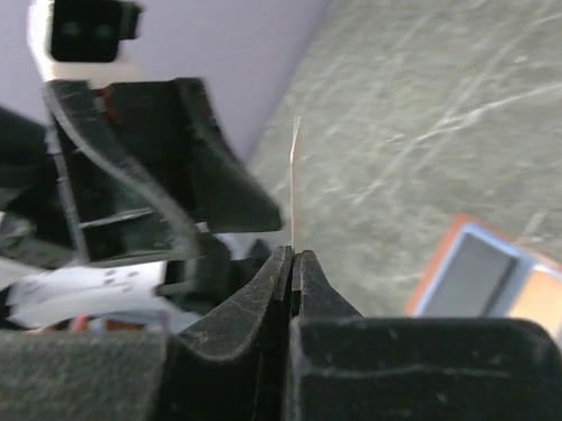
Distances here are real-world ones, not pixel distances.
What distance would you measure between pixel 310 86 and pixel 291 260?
58.5 cm

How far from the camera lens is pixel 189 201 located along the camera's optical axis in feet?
0.938

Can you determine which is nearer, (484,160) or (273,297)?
(273,297)

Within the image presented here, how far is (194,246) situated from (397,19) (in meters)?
0.465

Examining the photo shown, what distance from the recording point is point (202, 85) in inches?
11.26

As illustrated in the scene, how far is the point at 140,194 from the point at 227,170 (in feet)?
0.169

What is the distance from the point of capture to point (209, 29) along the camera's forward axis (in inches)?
26.62

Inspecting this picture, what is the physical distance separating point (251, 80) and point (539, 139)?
0.498 meters

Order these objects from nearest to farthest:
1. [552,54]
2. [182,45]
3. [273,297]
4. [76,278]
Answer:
[273,297]
[552,54]
[76,278]
[182,45]

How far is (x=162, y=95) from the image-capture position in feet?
0.908

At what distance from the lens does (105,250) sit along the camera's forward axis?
243 mm

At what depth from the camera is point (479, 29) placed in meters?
0.423

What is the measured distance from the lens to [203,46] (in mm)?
685

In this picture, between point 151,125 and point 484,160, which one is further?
point 484,160

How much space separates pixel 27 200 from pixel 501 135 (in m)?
0.385

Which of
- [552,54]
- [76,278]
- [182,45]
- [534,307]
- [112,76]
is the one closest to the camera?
[112,76]

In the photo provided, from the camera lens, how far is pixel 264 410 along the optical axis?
0.066 meters

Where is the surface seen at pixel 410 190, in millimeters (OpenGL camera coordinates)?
(132, 21, -440)

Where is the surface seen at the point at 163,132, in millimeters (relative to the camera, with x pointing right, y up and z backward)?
(-72, 48, -276)

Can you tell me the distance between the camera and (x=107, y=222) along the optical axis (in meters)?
0.240

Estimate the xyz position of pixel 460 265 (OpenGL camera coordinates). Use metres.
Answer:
(0.148, -0.045, -0.352)

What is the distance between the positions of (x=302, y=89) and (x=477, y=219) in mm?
408

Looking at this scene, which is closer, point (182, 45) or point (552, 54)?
point (552, 54)
